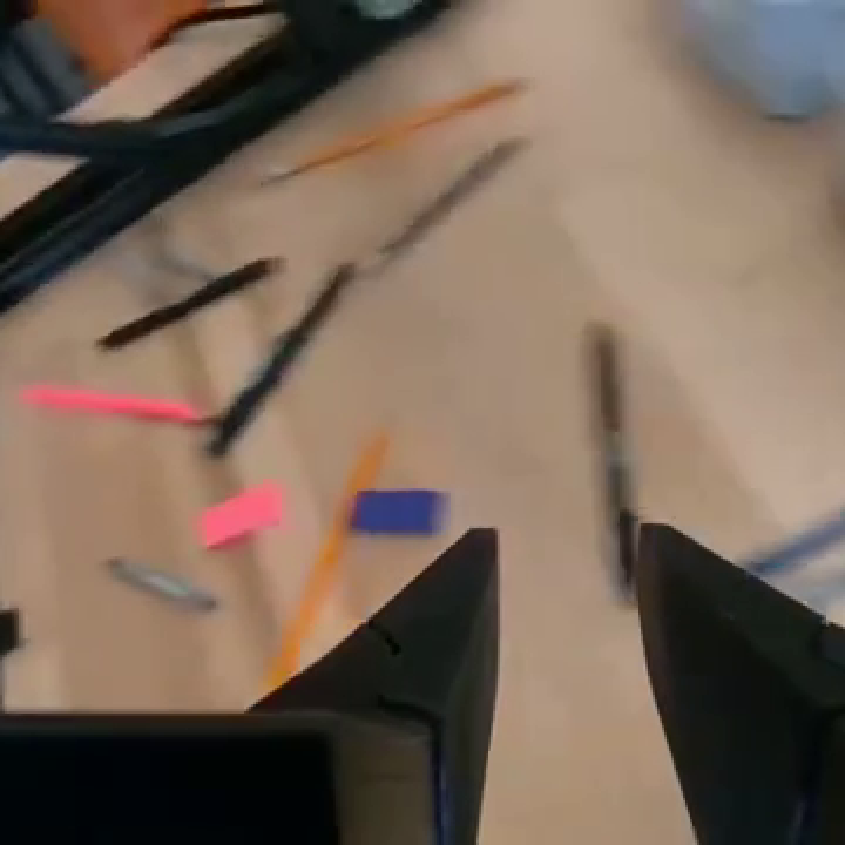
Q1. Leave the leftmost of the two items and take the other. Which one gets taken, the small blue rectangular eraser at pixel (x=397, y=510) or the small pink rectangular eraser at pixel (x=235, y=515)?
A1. the small blue rectangular eraser

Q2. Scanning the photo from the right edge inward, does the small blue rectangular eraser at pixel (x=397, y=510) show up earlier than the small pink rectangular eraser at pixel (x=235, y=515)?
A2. yes

